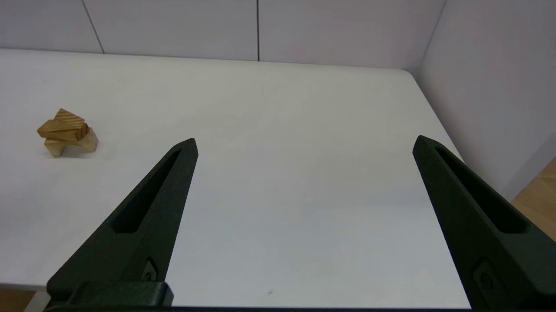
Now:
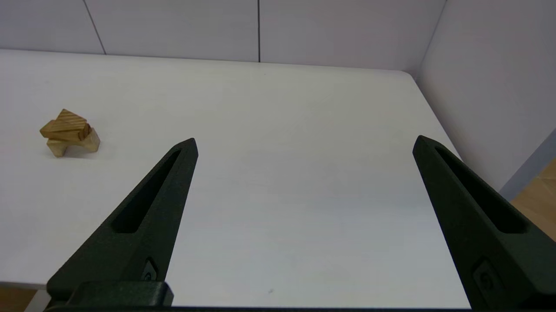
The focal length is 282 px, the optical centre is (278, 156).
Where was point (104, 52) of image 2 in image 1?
[102, 51]
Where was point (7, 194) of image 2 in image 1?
[5, 194]
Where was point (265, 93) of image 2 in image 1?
[264, 92]
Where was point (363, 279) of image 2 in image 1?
[363, 280]
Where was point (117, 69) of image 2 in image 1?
[115, 69]
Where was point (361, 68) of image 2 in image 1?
[360, 67]
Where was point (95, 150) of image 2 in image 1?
[93, 149]
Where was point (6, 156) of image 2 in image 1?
[3, 156]
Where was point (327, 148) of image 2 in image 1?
[326, 148]
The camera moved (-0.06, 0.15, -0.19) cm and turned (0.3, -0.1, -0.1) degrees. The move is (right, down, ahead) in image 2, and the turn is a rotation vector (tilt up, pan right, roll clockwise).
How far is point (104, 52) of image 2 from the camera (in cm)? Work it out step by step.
Same point in image 1: (102, 51)
Lens distortion: small
Corrected for the turn = (102, 51) rotated by (-0.3, 0.1, 0.1) degrees = (103, 52)
Parallax in x = 103 - 104 = -1 px, too small to triangulate
Estimated depth ≈ 65.3 cm
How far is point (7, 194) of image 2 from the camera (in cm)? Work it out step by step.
Same point in image 1: (5, 194)
Lens distortion: small
Corrected for the turn = (5, 194) rotated by (-0.3, 0.1, 0.1) degrees = (6, 195)
Parallax in x = 6 - 7 = -1 px, too small to triangulate
Estimated depth ≈ 35.7 cm
